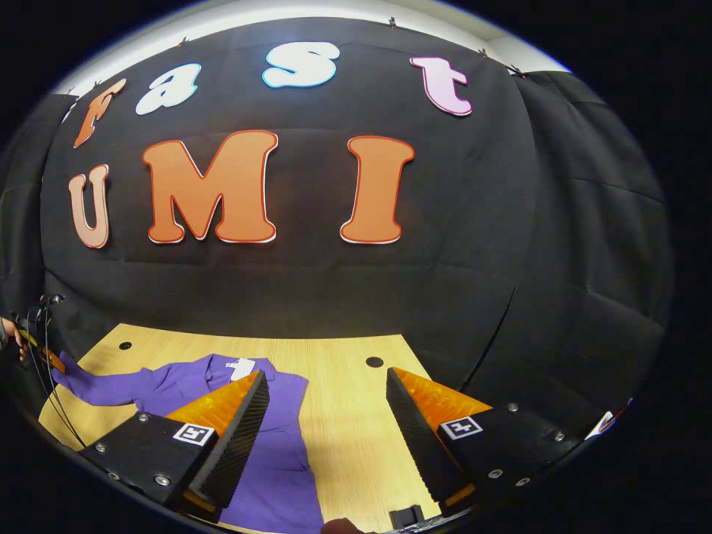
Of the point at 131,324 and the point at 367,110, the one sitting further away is the point at 131,324.
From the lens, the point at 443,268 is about 657 millimetres away.
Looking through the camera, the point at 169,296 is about 527 millimetres away.
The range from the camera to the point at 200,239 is 476 millimetres.
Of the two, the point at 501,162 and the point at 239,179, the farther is the point at 501,162.
